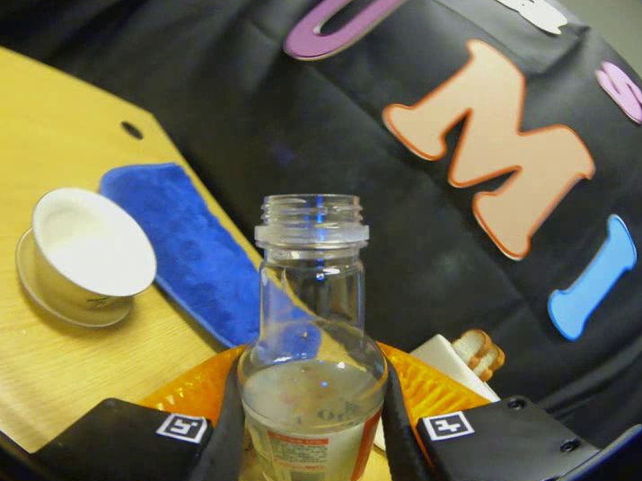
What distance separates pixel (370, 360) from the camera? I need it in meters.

0.106 meters

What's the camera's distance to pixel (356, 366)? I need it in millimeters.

101 millimeters

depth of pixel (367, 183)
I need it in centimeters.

46.0 centimeters

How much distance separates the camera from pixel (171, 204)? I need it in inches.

13.4 inches

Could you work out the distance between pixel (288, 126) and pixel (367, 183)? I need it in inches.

7.3 inches

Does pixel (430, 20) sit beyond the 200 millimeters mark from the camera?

Yes

